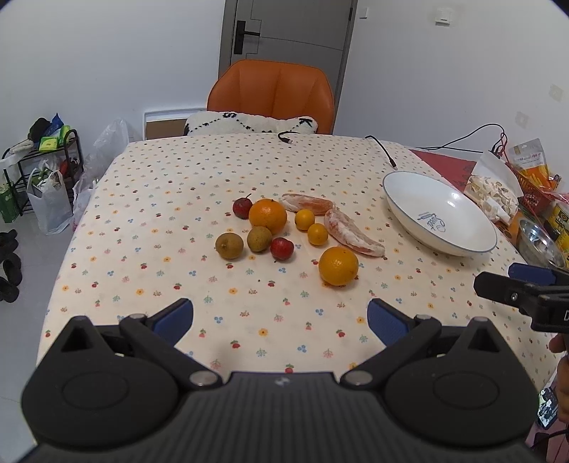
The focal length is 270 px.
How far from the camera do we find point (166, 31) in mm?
1113

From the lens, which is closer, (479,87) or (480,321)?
(480,321)

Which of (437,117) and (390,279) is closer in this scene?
(390,279)

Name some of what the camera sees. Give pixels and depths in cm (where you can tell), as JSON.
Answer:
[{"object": "orange chair", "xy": [272, 94], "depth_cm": 92.0}, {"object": "steel bowl", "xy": [541, 246]}, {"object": "empty white plate", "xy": [413, 185], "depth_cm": 41.4}]

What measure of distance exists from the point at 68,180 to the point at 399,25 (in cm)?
220.8

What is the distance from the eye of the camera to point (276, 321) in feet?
0.71

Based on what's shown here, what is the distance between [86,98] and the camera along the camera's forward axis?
1.17 metres

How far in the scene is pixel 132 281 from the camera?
0.22m

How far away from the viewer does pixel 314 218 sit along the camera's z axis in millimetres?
311

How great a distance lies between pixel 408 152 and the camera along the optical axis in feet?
2.09

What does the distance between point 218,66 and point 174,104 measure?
1.226 ft

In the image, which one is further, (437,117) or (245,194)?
(437,117)

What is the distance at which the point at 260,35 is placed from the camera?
130.1 centimetres

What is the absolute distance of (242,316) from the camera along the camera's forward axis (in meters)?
0.22

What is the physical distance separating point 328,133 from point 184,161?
0.62 m

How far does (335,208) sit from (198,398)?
0.34 metres

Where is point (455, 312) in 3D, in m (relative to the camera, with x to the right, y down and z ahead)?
(0.193, 0.083, 0.240)

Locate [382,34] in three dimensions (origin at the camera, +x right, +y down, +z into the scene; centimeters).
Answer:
(60.5, -121.5, 114.9)
